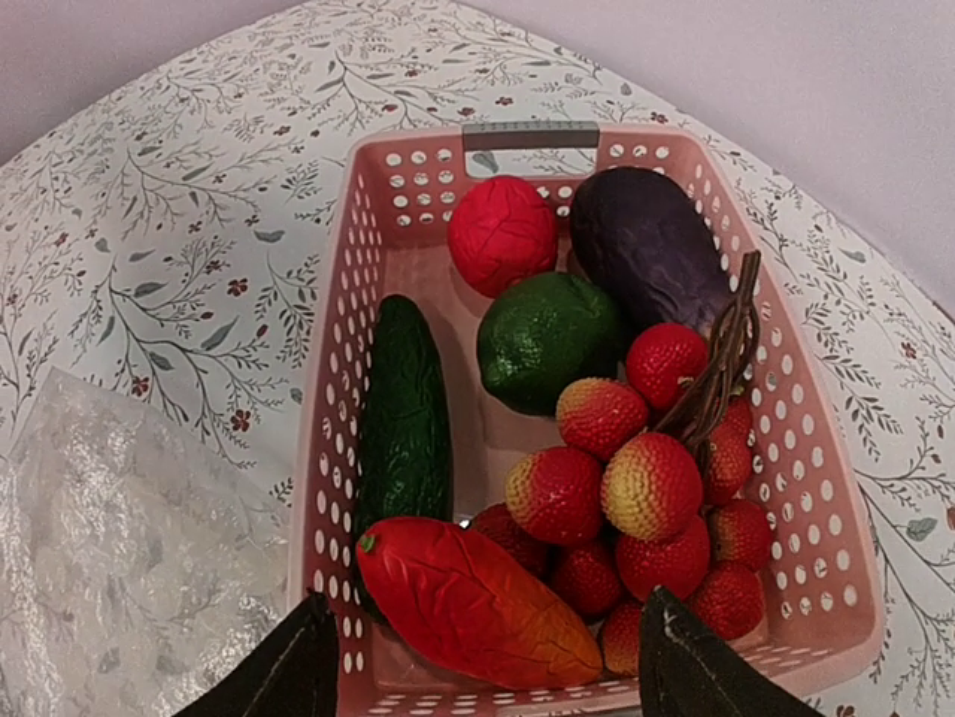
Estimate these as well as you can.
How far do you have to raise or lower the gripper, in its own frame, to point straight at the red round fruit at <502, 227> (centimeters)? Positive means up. 3.7
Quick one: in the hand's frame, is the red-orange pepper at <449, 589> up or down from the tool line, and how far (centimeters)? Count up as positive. -4.2
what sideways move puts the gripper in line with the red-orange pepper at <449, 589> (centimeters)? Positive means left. 1.0
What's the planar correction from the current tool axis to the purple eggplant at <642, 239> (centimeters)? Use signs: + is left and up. -8.1, 3.6
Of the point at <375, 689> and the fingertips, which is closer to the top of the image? the fingertips
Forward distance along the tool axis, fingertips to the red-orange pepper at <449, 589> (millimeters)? 40
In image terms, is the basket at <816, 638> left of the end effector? no
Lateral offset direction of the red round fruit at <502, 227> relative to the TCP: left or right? right
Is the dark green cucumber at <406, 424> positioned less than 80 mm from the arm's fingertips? no
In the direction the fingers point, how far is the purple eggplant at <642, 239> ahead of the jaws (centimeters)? 18.1
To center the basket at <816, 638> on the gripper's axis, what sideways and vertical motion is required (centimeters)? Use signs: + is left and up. -14.0, -8.7
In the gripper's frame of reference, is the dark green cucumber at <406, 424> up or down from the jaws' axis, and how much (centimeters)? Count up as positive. -3.5
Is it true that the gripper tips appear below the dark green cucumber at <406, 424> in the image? yes
